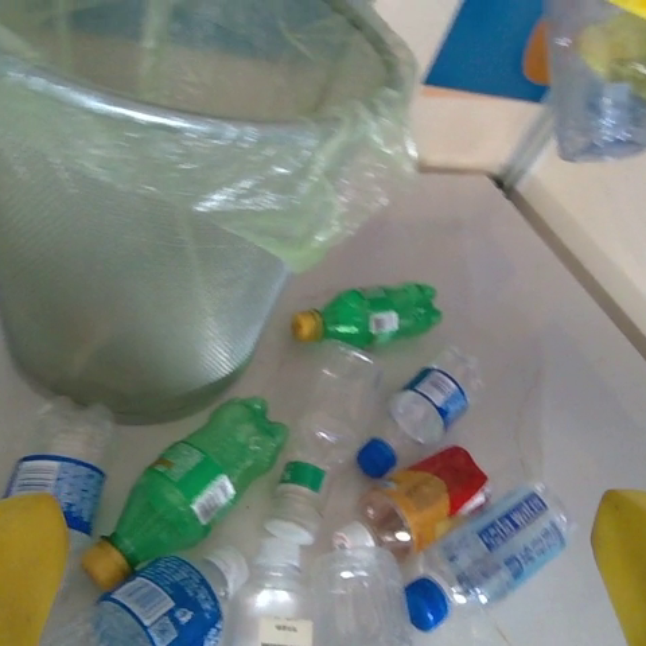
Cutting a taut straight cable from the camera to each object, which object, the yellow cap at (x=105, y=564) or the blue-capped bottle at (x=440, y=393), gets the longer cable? the blue-capped bottle
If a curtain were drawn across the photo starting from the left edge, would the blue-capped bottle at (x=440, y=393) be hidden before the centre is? no
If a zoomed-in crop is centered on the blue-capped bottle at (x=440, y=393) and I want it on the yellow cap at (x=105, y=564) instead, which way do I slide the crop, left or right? left
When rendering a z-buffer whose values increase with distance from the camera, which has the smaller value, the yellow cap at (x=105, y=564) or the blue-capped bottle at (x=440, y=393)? the yellow cap
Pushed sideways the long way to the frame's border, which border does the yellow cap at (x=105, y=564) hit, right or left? right
